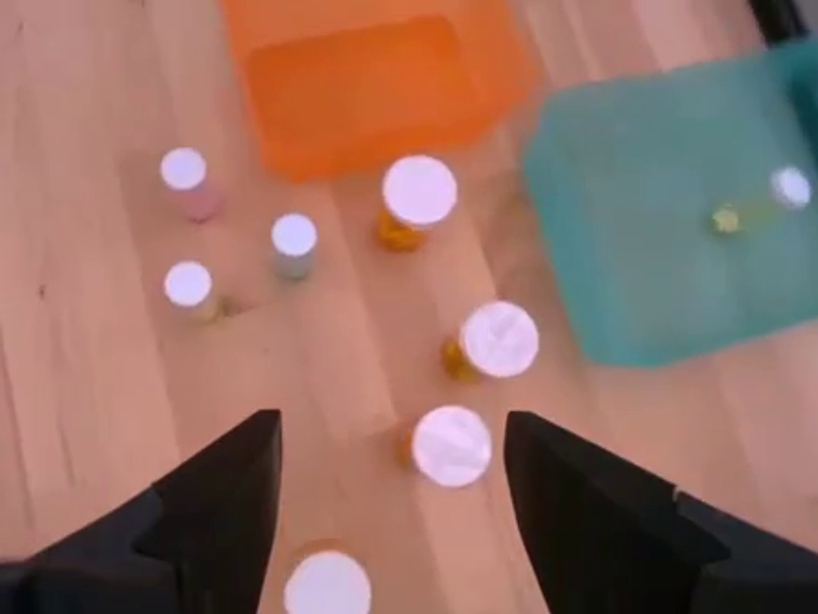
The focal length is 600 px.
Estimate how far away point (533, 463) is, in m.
0.098
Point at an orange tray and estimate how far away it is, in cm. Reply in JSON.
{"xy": [382, 80], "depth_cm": 43.7}
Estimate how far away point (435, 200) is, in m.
0.357
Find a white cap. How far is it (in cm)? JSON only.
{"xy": [330, 590], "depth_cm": 29.1}
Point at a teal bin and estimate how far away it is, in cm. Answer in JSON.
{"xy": [706, 257], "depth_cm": 42.4}
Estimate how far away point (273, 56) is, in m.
0.432
